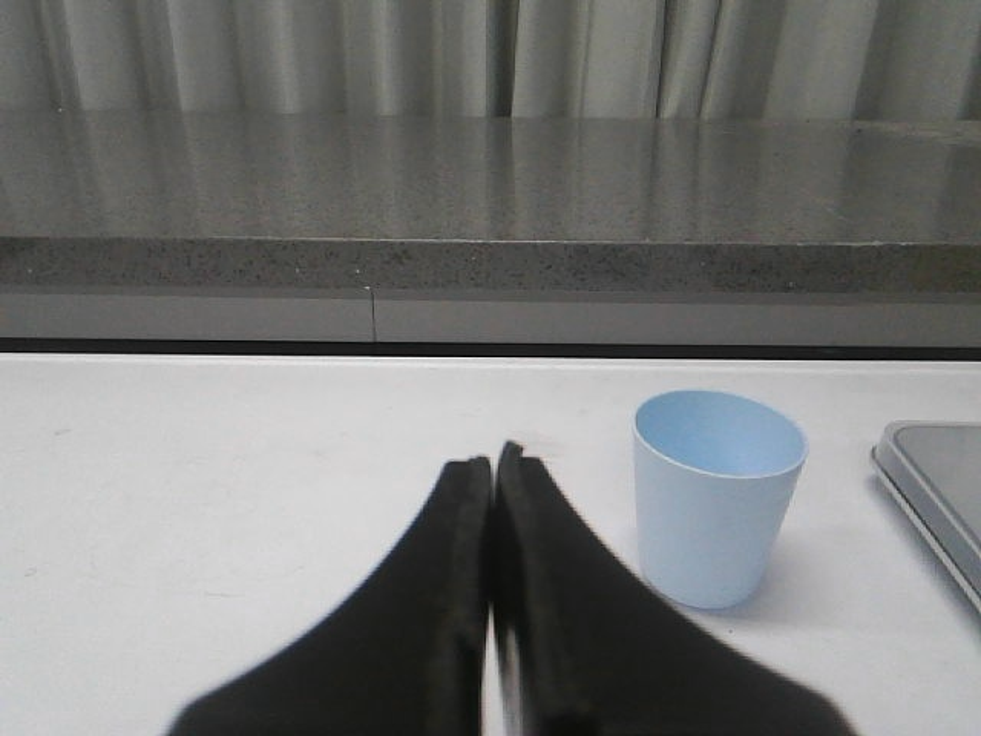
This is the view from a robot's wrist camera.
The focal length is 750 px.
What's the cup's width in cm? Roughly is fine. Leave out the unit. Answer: 7
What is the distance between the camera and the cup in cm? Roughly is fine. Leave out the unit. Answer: 32
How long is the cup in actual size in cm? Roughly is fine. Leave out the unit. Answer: 10
